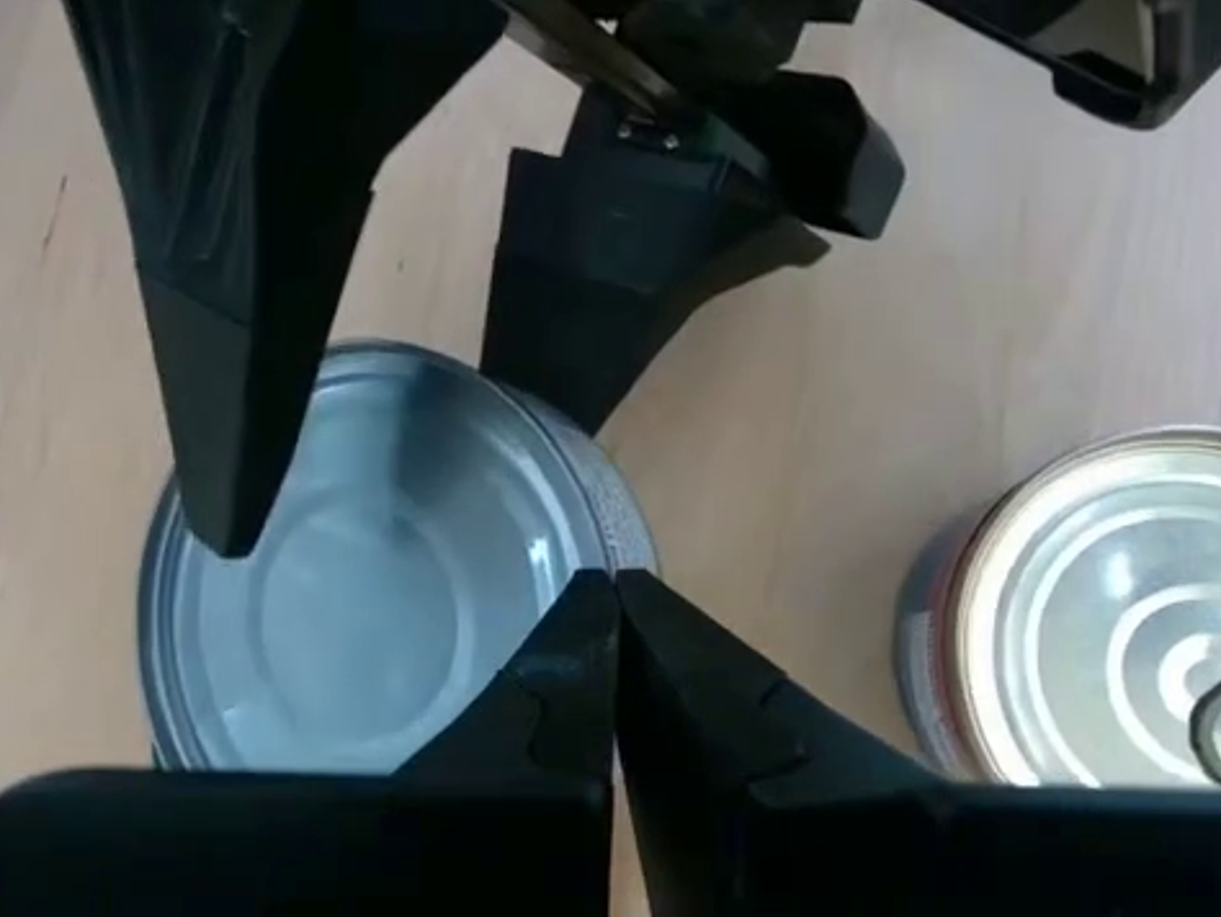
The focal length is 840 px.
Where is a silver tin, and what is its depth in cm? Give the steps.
Location: (328, 645)
Edge pixels: (152, 723), (551, 413)
Size in pixels = sqrt((551 - 152)^2 + (723 - 413)^2) = 505 px
Physical size: about 7.5 cm
Depth = focal length * physical size / size in pixels = 840 * 7.5 / 505 = 12.5 cm
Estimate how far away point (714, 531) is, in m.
0.194
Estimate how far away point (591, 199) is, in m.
0.148
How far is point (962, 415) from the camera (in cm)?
19.4
